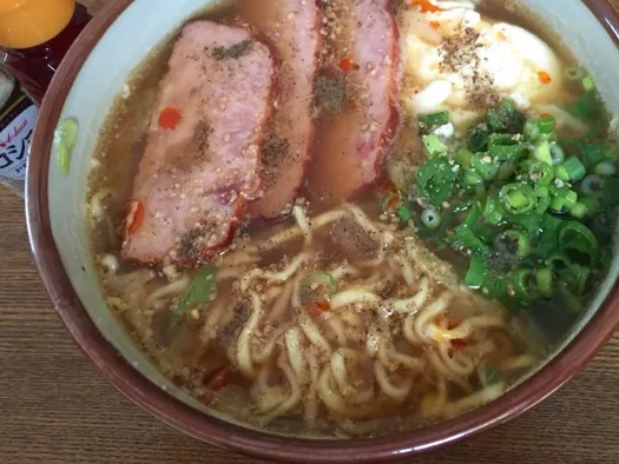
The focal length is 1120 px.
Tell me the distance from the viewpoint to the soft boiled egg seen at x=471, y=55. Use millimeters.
337 mm
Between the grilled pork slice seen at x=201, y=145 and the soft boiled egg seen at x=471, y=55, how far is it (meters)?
0.085 m
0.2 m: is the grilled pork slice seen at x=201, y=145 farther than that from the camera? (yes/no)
yes
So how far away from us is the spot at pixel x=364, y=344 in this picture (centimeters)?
30.6 cm
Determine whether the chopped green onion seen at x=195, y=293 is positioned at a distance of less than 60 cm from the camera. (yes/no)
yes
